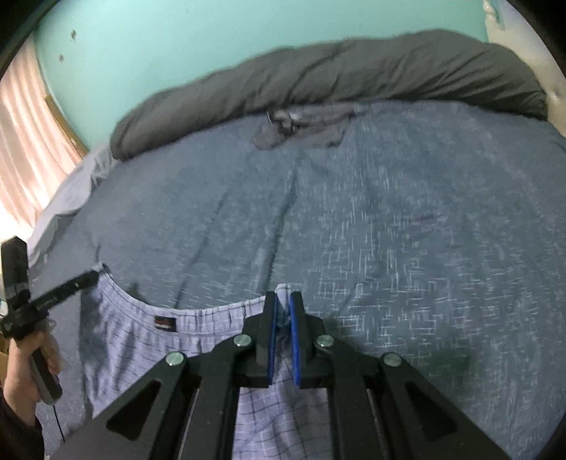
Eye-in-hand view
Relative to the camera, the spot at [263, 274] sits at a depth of 8.7 in.
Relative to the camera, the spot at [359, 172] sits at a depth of 11.1 in.
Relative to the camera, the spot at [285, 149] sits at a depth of 15.3 in.
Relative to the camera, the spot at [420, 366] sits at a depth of 4.8 in.
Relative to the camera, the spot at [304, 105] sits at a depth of 19.8 in.
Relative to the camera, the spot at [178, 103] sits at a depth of 22.9 in.
